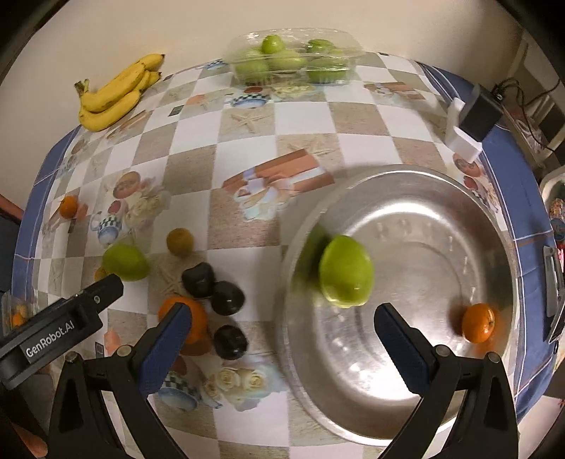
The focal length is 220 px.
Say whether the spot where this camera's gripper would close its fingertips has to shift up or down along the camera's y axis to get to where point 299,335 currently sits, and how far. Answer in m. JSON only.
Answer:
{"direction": "down", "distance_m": 0.028}

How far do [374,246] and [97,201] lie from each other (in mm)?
352

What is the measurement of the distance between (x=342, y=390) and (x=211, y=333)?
0.392 ft

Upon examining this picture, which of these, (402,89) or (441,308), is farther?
(402,89)

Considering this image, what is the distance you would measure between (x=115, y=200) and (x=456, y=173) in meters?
0.430

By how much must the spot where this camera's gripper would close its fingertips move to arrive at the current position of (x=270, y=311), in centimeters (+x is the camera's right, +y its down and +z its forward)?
(-1.0, 1.9, 3.8)

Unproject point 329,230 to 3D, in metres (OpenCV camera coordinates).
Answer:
(0.037, -0.010, 0.164)

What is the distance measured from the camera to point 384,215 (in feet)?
0.583

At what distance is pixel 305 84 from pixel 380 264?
0.832 ft

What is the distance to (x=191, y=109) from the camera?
0.249m

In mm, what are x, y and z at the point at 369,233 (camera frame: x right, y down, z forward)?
(76, -8, 177)

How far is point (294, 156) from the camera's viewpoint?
8.12 inches

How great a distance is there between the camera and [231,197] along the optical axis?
0.655ft

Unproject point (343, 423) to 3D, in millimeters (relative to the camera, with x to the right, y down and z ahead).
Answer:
(44, 129, 110)

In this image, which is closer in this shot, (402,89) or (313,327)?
(313,327)

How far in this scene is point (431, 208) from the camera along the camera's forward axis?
0.562ft

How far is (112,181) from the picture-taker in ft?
0.754

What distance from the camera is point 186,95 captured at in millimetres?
266

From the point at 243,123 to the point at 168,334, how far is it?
23.4 centimetres

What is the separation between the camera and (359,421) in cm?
11.6

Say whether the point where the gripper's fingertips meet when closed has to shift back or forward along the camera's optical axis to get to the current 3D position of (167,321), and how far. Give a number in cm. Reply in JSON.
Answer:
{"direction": "back", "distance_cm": 4.7}

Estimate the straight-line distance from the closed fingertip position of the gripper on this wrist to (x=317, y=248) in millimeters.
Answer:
51

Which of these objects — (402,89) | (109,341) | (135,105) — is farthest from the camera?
(135,105)

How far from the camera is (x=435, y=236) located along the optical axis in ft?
0.554

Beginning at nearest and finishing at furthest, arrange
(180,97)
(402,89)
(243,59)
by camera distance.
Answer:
(243,59)
(402,89)
(180,97)

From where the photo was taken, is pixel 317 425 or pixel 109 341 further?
pixel 109 341

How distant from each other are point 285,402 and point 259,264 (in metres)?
0.121
